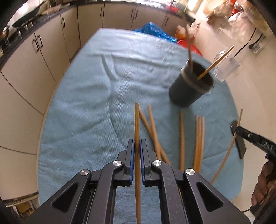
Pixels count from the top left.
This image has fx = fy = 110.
Give the depth of the wooden chopstick near (137, 124) relative to the camera.
I'd say 5.2 in.

depth of point (166, 116)
Approximately 9.5 in.

Checking: how far is the wooden chopstick near (137, 124) from the blue terry towel near (96, 96)?
5.3 in or so.

Tell me the distance from the camera to point (195, 121).
Approximately 10.1 in.

I'd like the distance from the camera to the blue terry towel near (96, 96).
Depth: 8.7 in.

What depth does the camera see point (180, 67) at?
Maybe 13.1 in.

Hey, which is nearer the camera, point (81, 152) or point (84, 94)?
I'd say point (81, 152).

Which is the more faraway one, point (104, 101) or point (154, 72)?
It would be point (154, 72).

